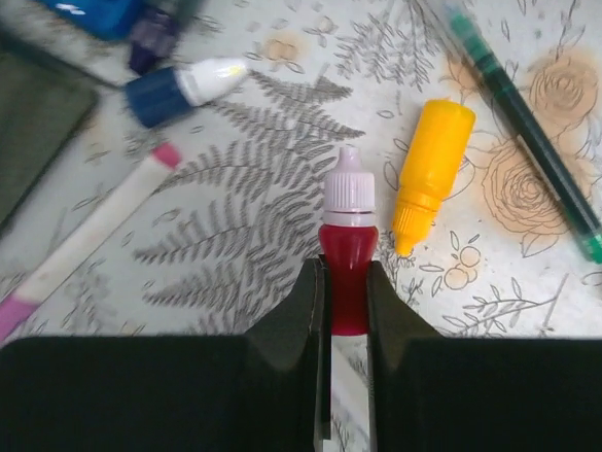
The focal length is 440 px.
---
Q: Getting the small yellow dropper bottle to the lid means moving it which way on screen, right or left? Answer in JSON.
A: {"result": "left"}
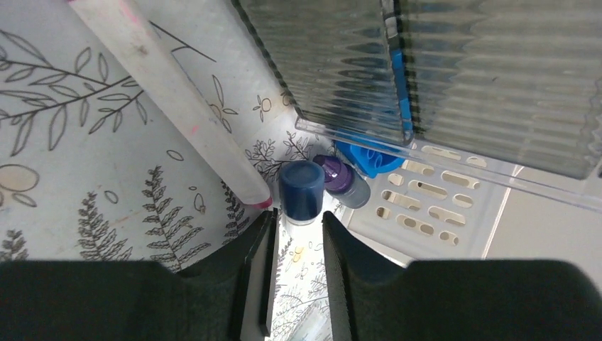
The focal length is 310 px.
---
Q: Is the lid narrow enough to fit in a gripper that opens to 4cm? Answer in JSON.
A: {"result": true}
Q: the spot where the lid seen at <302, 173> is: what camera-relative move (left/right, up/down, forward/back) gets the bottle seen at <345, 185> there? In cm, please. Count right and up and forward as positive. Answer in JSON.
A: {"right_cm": -2.5, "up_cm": 0.6, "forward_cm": -3.1}
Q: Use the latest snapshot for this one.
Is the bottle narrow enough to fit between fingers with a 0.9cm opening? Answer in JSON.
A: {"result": false}
